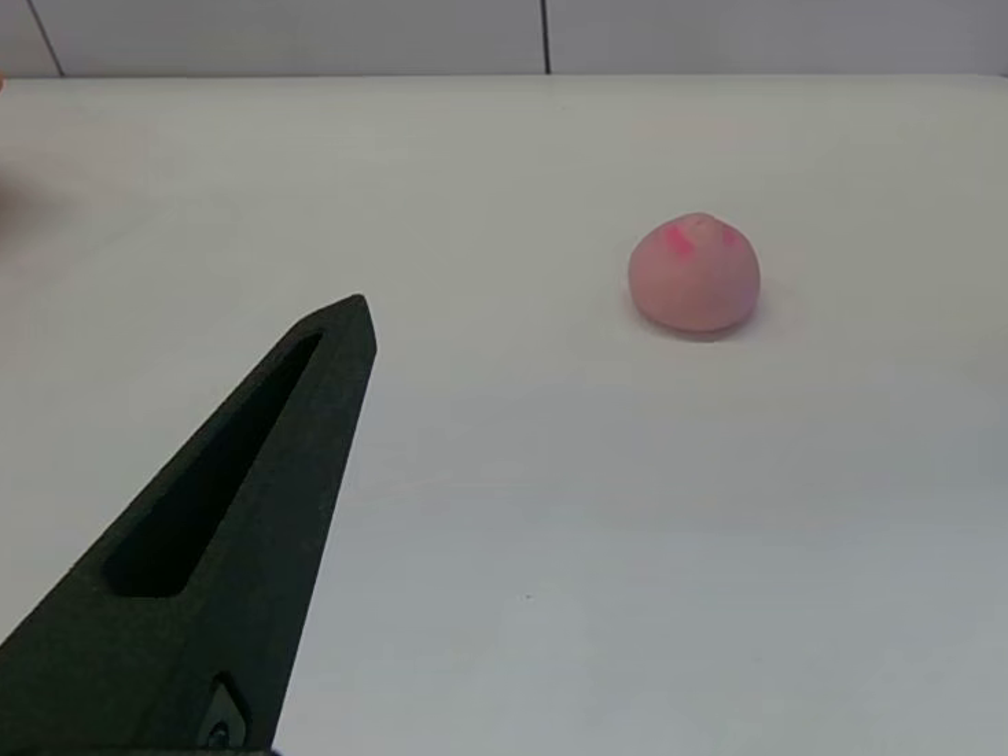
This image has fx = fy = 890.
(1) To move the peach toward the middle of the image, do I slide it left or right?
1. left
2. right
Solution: 1
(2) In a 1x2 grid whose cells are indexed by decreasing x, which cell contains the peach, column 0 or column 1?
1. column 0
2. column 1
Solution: 1
